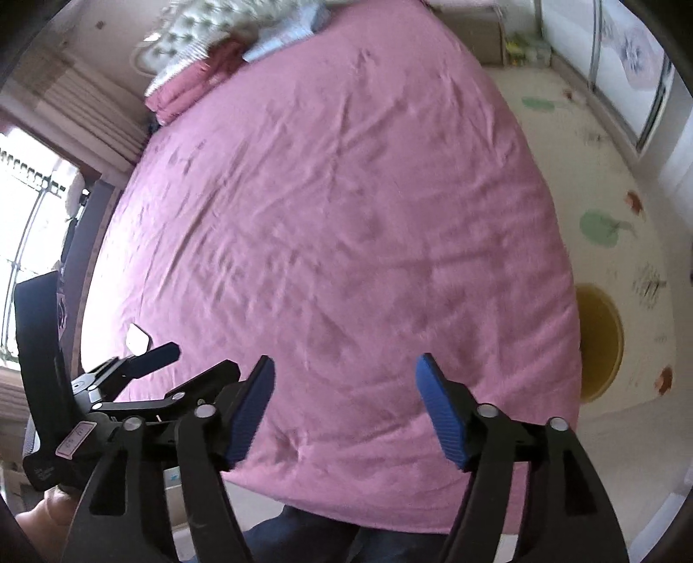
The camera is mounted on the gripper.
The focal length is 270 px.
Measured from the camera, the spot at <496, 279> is 31 cm away.
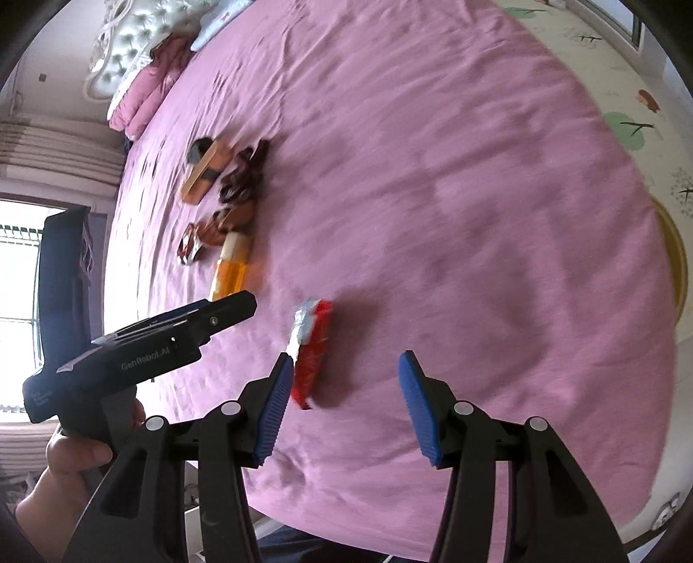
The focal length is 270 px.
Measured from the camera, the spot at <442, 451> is 6 cm away.
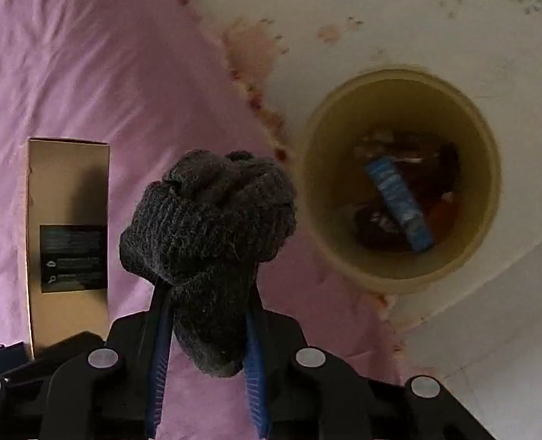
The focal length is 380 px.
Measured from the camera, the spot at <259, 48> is 79 cm away.
